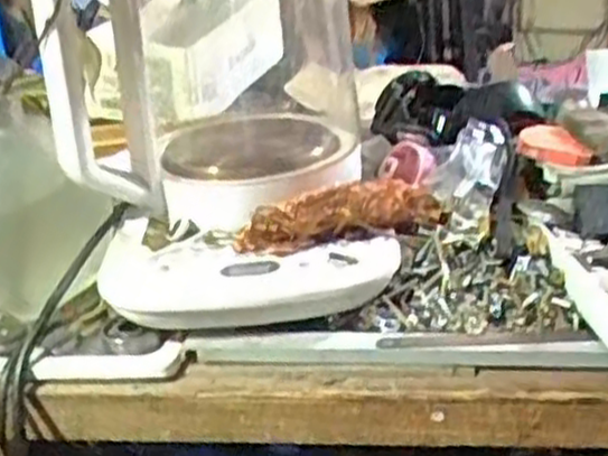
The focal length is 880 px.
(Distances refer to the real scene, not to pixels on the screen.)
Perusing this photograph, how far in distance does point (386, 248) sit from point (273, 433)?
11.9 cm

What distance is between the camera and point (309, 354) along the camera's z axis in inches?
17.85

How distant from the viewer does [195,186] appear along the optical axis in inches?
20.21

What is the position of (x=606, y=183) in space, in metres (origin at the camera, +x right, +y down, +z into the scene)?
(0.177, -0.026, 0.506)

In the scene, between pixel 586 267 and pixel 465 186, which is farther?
pixel 465 186

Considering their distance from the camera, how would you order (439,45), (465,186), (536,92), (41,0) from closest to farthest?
(41,0) < (465,186) < (536,92) < (439,45)

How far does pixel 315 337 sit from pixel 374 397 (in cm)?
4.6

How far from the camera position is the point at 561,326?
0.449 m

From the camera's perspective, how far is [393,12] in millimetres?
1750

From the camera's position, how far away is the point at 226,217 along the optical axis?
51.4 cm

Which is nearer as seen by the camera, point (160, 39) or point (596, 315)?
point (596, 315)

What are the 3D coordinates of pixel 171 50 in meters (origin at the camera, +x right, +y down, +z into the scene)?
(-0.092, -0.123, 0.613)

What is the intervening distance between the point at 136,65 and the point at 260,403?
7.90 inches

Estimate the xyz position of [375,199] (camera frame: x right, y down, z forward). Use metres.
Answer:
(0.041, -0.016, 0.503)

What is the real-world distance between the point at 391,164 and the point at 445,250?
0.256ft

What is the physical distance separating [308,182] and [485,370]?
0.509ft

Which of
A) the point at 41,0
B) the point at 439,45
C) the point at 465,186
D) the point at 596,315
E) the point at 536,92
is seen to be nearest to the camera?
the point at 596,315

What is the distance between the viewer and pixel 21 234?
507 millimetres

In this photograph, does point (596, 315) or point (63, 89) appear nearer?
point (596, 315)

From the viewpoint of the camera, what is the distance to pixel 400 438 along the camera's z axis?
0.442 m

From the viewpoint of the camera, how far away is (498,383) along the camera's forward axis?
427 mm

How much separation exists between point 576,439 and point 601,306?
0.066 m

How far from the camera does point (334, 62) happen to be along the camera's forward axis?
0.602 metres
